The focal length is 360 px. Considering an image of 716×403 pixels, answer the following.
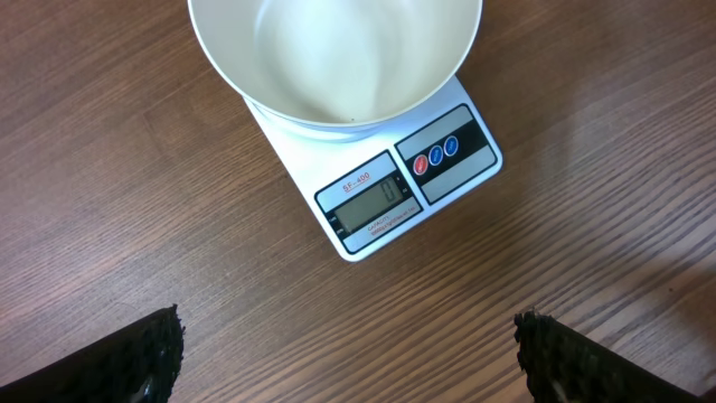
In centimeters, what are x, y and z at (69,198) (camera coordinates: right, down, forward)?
(-23.1, -0.3, 28.7)

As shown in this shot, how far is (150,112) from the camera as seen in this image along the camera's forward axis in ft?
0.970

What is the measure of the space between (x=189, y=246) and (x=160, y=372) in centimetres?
22.1

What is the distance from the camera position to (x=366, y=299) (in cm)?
29.3

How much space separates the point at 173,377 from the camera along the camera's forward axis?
0.304 ft

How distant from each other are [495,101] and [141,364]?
0.311 m

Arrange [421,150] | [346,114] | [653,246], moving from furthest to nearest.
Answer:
1. [653,246]
2. [421,150]
3. [346,114]

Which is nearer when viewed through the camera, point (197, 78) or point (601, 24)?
point (197, 78)

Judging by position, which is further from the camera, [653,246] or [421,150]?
[653,246]

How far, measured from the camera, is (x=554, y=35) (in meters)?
0.319

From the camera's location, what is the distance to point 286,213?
11.61 inches

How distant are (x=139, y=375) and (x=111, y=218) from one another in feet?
0.846

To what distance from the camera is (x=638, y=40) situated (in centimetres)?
32.3

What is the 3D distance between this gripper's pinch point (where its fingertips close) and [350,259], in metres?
0.185

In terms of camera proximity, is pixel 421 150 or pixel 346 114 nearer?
pixel 346 114

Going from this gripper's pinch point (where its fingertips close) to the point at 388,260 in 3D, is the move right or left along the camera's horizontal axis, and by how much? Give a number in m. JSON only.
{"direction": "right", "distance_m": 0.025}

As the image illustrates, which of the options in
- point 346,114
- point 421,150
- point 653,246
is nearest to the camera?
point 346,114

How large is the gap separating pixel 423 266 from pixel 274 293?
0.122 metres

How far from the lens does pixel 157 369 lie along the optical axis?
0.277 feet

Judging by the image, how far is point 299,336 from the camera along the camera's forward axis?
0.288m

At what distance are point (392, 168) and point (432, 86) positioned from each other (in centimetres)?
8.1

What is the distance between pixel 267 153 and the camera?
29.8 centimetres

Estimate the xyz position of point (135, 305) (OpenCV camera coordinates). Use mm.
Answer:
(-175, 81, 283)

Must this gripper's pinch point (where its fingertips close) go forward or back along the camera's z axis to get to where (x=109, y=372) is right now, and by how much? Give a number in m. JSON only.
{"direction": "back", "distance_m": 0.026}

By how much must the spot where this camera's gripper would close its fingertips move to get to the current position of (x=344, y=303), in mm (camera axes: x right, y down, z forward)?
(-11, 48, 197)

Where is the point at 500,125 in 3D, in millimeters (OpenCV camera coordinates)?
(121, -66, 310)

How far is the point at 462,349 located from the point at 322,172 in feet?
0.597
